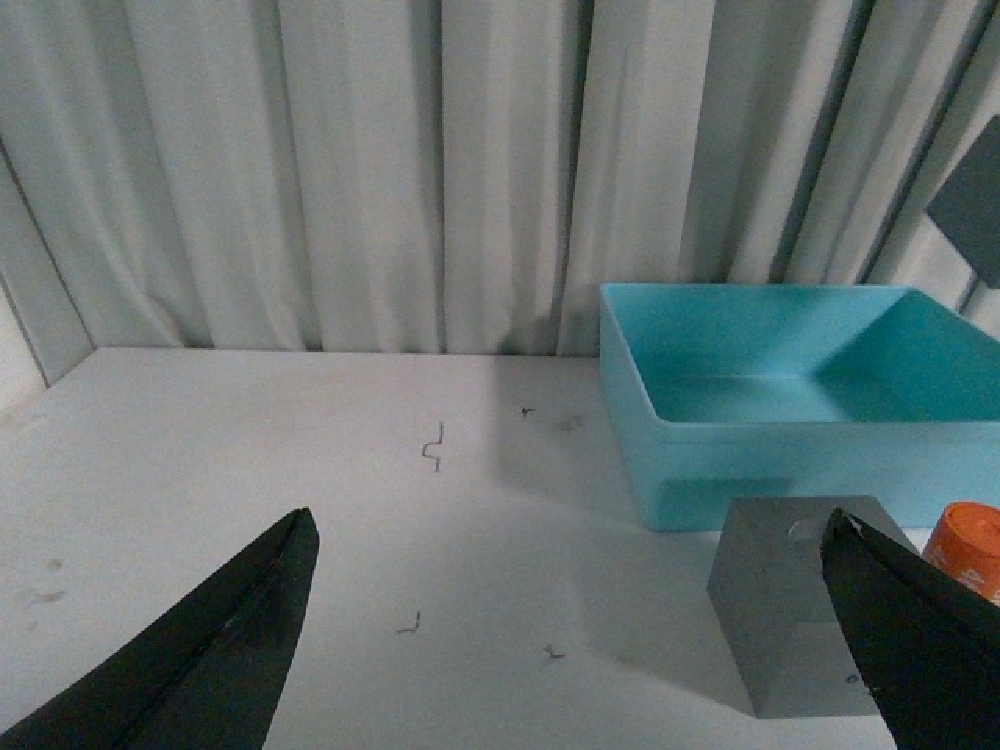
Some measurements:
If this photo were mirrored top-to-bottom, would the gray cube seen at (769, 594) appear on the left or right of the orange cylinder seen at (963, 546)?

Left.

If the image were wrongly displayed as its mirror image, which way would one look from the orange cylinder seen at (963, 546) to find the gray cube seen at (769, 594), right or left?

Right.

